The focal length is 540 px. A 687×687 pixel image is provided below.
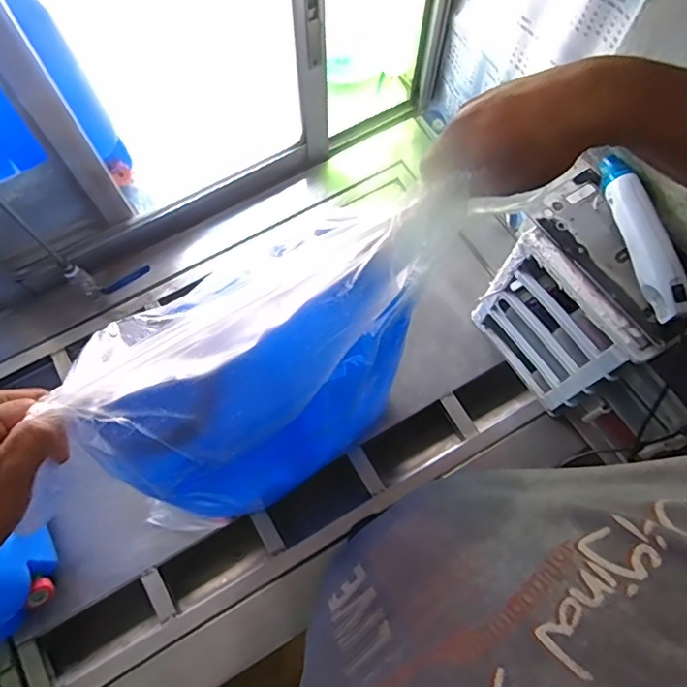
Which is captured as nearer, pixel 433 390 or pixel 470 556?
pixel 470 556

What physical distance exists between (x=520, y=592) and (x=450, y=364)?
2.108 feet

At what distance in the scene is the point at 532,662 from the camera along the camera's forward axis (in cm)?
26.5

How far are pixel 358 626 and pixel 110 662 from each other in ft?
1.882

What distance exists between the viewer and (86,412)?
35.0 centimetres

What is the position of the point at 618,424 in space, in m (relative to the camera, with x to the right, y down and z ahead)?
(0.403, 0.119, 0.799)

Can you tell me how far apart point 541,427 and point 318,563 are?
1.380ft

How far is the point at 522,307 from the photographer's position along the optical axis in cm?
81.7

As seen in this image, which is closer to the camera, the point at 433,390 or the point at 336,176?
the point at 433,390

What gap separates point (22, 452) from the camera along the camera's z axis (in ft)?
0.995

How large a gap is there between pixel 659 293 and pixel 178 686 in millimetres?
777

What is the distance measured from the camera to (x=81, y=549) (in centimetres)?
81.0

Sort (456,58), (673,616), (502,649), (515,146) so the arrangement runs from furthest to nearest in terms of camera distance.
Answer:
(456,58), (515,146), (502,649), (673,616)

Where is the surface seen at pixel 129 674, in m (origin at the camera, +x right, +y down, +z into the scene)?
(-0.286, 0.442, 0.719)

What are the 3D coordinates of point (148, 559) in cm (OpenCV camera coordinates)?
(-29.7, 32.9, 82.1)

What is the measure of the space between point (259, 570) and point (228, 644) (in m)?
0.105

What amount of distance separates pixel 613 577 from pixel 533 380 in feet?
2.155

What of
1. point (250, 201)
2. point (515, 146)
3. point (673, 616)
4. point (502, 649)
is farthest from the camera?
point (250, 201)

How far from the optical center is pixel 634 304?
68.0 cm

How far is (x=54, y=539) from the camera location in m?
0.801

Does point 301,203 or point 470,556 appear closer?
point 470,556

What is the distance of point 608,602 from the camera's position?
0.863ft

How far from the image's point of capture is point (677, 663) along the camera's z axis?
0.711 ft
